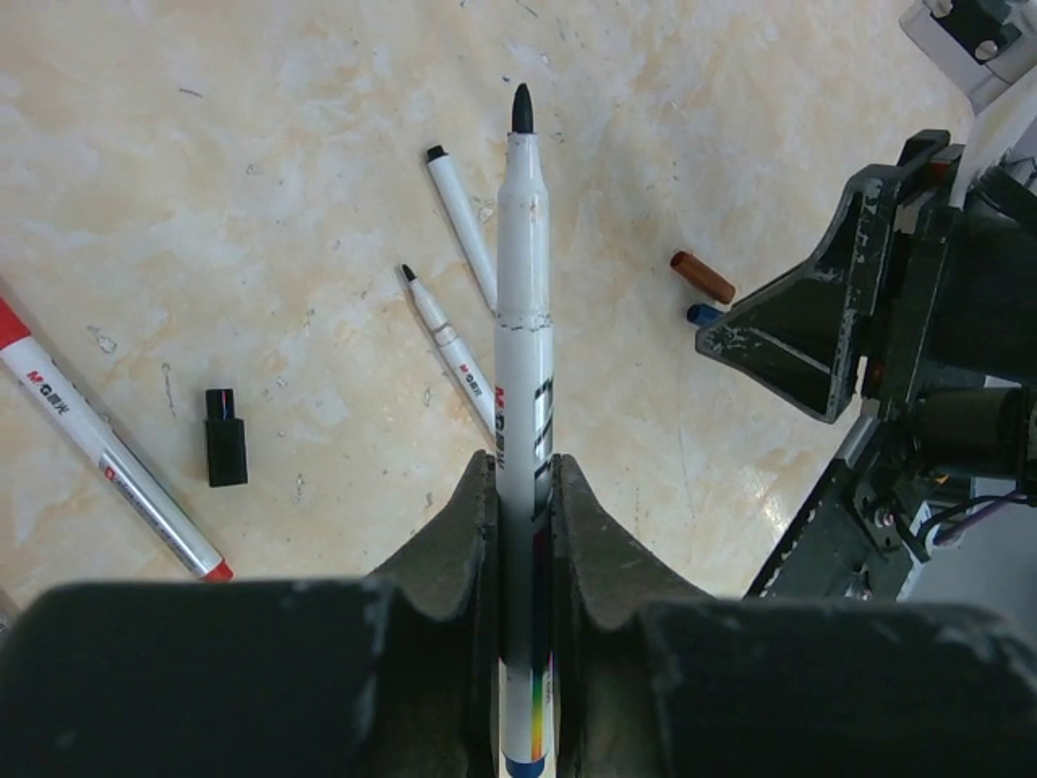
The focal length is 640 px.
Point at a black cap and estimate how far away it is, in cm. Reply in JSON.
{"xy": [224, 430], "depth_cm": 21.5}
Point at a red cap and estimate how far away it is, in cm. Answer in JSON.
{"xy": [12, 328], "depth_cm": 18.7}
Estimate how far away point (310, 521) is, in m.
0.24
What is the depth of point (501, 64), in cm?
28.5
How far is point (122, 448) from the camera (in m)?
0.20
